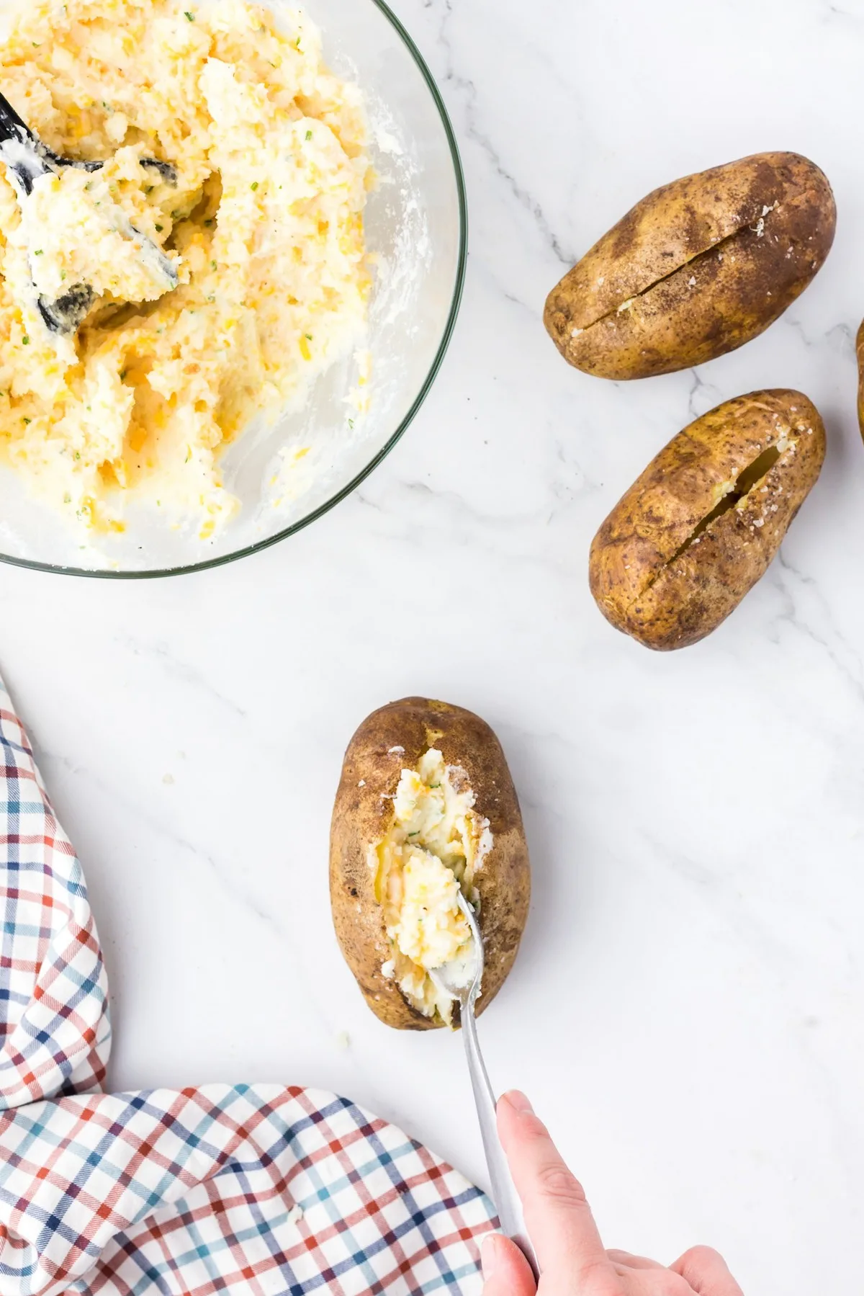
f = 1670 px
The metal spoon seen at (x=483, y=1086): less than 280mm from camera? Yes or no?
no
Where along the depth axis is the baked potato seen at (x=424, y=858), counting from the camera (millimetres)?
577mm
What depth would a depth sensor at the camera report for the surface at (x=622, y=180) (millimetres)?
623mm
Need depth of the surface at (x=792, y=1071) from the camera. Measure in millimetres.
633mm
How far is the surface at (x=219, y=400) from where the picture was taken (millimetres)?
586mm
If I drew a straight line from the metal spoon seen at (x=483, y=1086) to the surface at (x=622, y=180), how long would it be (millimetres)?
334mm
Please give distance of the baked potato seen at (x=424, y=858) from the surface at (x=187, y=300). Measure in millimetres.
209mm
